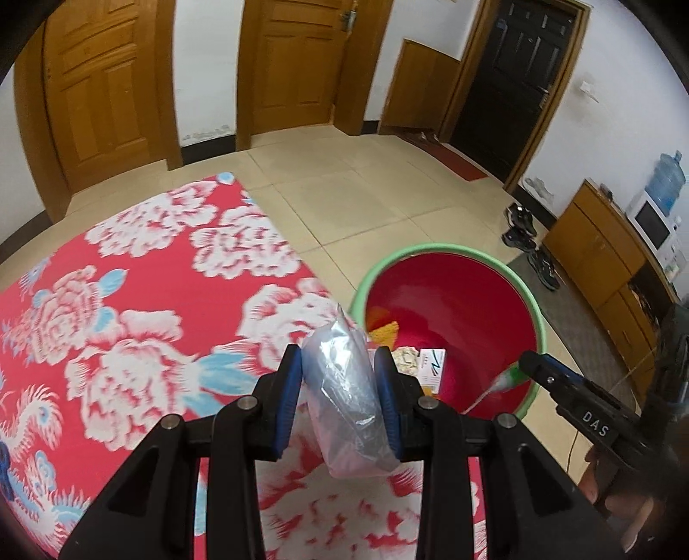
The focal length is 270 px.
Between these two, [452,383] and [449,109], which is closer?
[452,383]

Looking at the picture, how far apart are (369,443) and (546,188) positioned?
230.4cm

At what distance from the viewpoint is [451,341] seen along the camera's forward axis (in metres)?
0.441

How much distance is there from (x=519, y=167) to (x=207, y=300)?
2.371 meters

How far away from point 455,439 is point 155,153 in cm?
190.0

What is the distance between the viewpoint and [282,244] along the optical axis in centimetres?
24.8

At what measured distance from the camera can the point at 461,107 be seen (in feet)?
6.339

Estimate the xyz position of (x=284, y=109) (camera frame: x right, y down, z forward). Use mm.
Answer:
(-417, -1286, 1602)

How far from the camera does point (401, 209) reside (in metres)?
1.304

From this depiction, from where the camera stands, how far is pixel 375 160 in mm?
1622

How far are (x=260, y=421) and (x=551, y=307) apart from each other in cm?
149.4

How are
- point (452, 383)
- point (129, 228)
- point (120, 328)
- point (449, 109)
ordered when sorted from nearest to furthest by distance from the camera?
1. point (120, 328)
2. point (129, 228)
3. point (452, 383)
4. point (449, 109)

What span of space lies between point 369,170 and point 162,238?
1480 millimetres

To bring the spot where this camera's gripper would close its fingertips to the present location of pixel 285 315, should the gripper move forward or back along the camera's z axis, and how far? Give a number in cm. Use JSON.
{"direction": "forward", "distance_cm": 7.2}

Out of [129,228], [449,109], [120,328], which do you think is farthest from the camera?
[449,109]

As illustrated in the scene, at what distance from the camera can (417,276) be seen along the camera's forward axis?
1.147 ft

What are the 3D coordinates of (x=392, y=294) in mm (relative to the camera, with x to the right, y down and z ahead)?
(71, 12, 361)

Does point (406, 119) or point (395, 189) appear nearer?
point (395, 189)

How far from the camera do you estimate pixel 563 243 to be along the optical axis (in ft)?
3.854

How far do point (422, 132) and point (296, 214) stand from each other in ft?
5.651

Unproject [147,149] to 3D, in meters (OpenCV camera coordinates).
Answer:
(-1.226, -0.855, 1.169)

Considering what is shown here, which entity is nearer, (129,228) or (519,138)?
(129,228)

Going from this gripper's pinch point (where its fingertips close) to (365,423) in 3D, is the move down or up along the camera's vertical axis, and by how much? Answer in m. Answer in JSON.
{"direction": "down", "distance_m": 0.017}

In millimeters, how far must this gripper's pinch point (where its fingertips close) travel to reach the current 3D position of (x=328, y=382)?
31

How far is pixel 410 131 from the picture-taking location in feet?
6.726

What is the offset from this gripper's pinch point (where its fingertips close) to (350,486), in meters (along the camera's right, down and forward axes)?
(0.006, 0.093, 0.002)

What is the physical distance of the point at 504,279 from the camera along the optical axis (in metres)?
0.304
